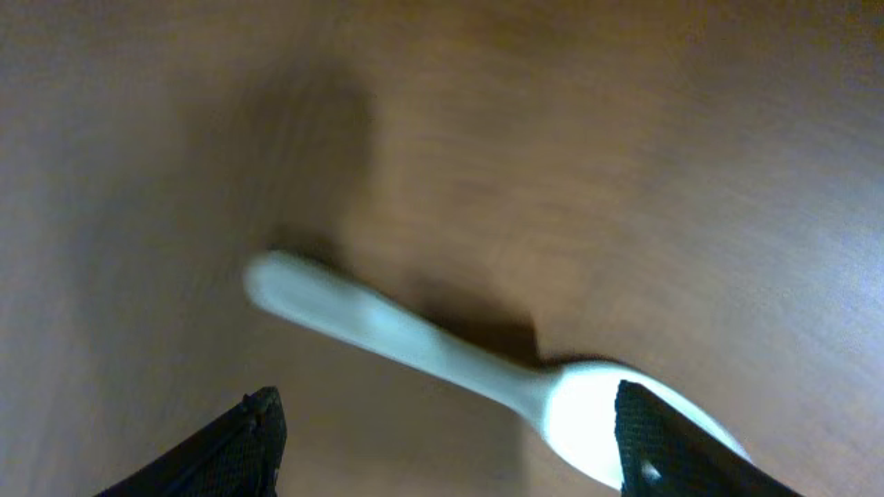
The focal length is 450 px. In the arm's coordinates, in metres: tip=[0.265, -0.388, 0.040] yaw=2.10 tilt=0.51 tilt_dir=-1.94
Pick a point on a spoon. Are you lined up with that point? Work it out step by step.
Spoon: at (562, 398)
Going straight down, the gripper lands at: (484, 358)
Offset right in the image ≈ 0.023 m
Offset up in the image ≈ -0.008 m
Image right, in the arm's axes = (cos(yaw), sin(yaw)) = (cos(2.10), sin(2.10)) = (-0.505, 0.863)
Image up, in the arm's axes = (-sin(yaw), cos(yaw)) = (-0.863, -0.505)
Move = offset right × image right + offset up × image up = 0.023 × (-0.505, 0.863) + (-0.008) × (-0.863, -0.505) = (-0.005, 0.024) m
New position = tip + move = (0.265, -0.388) + (-0.005, 0.024) = (0.260, -0.364) m
Length of the move = √((-0.005)² + 0.024²) = 0.025 m
Lined up (within 0.02 m)? 0.025 ≥ 0.02, so no
